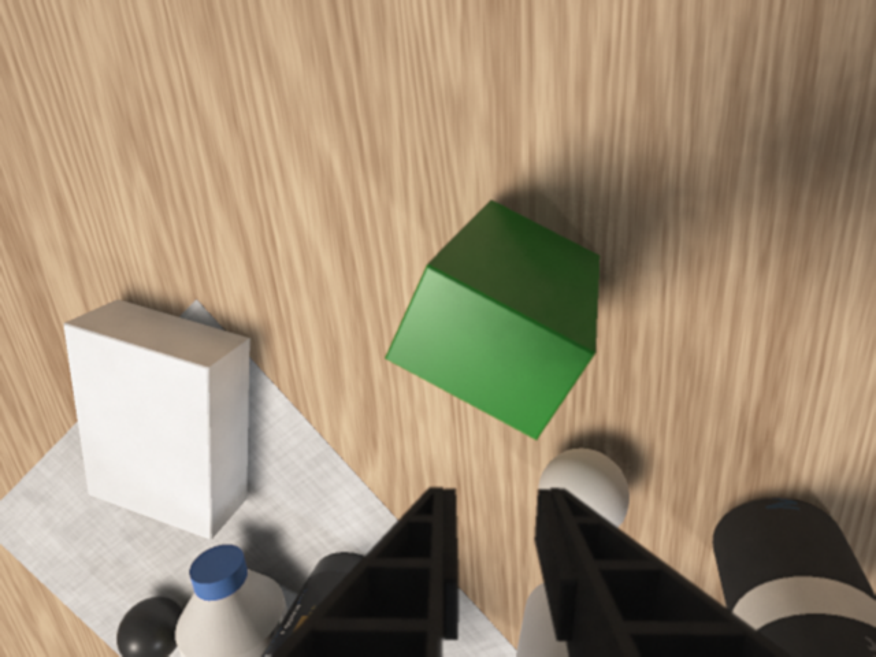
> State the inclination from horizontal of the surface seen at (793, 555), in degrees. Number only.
90
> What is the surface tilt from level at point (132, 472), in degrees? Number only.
0
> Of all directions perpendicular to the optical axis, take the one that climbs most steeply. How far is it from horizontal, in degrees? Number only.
28
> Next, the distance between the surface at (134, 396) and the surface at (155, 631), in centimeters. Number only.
19.4
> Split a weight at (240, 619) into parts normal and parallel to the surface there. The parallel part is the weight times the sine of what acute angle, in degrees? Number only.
63
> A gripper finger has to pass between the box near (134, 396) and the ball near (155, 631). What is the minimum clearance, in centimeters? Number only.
10.7
